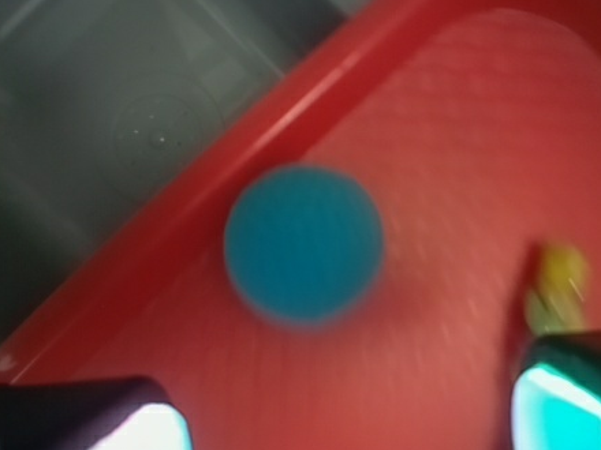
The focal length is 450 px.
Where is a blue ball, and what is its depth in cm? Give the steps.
Location: (303, 244)
Endpoints: (224, 245), (383, 245)
Size in the image = 383 - 224 = 159 px
Real size ≈ 3.8 cm
Depth = focal length · real size / size in the image = 450 · 3.8 / 159 = 10.8 cm
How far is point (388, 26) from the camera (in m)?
0.128
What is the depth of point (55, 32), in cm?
13.6
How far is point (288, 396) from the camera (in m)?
0.133
